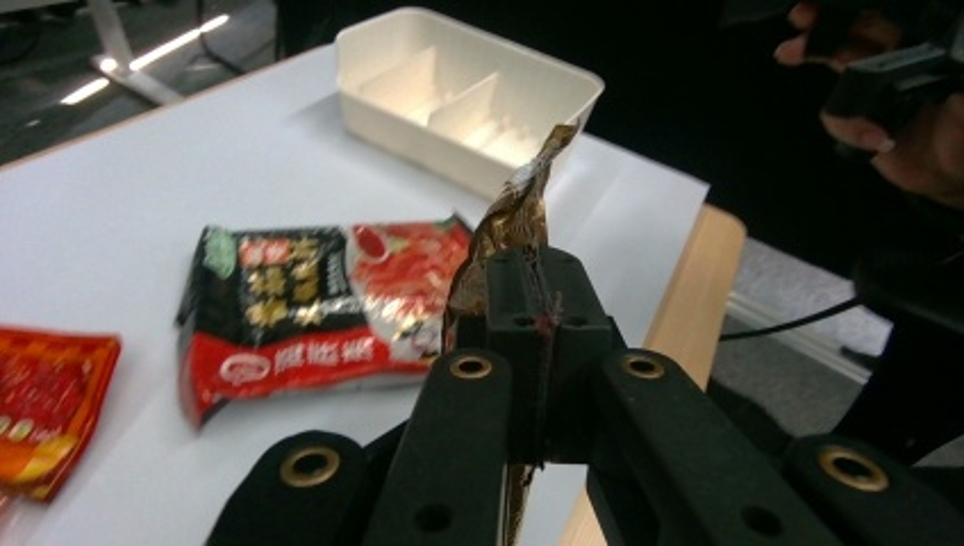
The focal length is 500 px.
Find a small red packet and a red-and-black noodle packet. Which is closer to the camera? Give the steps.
Small red packet: at (55, 365), depth ≈ 27.4 cm
Red-and-black noodle packet: at (312, 303), depth ≈ 33.0 cm
Depths: 27.4 < 33.0
Answer: small red packet
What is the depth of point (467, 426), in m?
0.061
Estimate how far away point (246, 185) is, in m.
0.429
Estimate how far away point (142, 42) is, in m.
1.780
